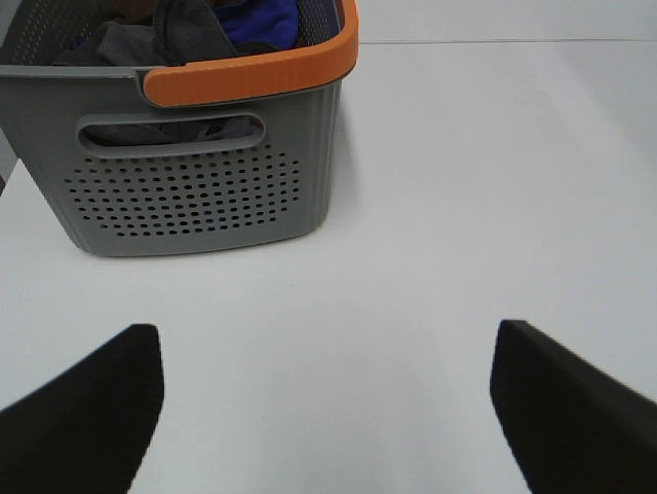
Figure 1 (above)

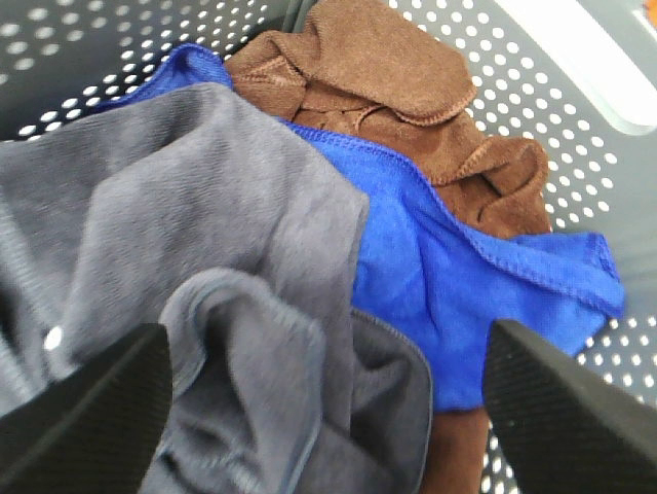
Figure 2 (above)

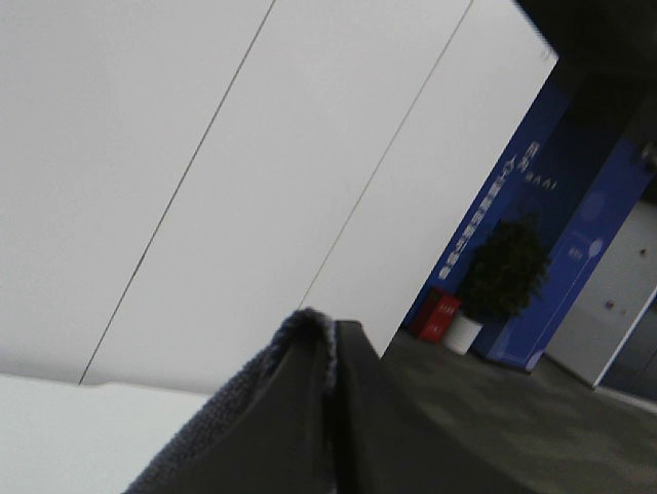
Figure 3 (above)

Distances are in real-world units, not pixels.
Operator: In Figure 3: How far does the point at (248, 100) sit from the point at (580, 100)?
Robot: around 5199 mm
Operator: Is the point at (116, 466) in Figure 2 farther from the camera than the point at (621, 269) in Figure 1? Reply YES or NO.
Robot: NO
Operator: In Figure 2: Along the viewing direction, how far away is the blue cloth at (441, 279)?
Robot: around 272 mm
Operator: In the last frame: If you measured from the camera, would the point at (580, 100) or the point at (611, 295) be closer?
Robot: the point at (580, 100)
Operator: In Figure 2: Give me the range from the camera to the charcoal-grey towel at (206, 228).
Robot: around 212 mm
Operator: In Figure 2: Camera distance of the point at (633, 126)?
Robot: around 237 mm
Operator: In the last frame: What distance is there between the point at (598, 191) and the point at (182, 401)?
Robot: around 5083 mm
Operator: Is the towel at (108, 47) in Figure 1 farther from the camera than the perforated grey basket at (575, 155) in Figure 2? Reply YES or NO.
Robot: YES
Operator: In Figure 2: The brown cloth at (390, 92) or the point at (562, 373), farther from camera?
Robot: the brown cloth at (390, 92)
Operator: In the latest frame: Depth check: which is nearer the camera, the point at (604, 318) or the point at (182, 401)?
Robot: the point at (182, 401)
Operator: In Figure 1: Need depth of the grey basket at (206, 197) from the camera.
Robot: around 392 mm
